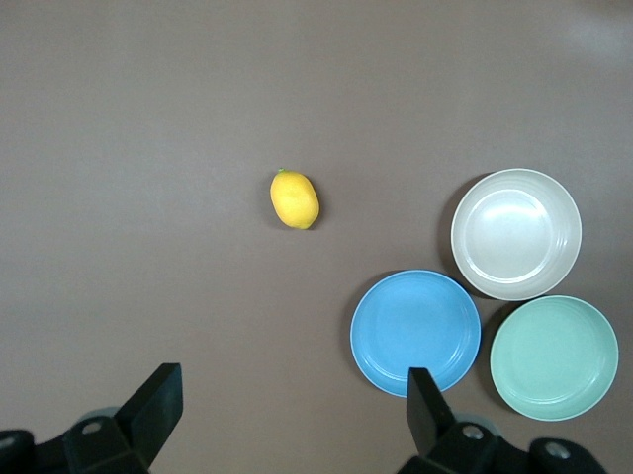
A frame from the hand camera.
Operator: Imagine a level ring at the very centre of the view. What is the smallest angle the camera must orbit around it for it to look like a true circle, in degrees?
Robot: 3
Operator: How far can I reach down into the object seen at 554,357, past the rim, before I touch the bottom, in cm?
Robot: 1.5
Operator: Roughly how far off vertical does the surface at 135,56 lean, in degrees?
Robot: 90
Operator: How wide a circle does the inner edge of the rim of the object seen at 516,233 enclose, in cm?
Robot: 18.4
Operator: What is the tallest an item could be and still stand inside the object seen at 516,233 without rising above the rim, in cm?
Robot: 1.5
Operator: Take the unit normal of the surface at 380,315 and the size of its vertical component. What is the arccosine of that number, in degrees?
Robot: 7
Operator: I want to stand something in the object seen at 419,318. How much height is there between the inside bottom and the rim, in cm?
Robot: 1.6
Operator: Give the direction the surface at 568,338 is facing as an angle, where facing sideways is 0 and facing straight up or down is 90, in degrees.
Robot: 87
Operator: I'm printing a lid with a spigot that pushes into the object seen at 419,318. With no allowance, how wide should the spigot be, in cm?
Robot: 18.3
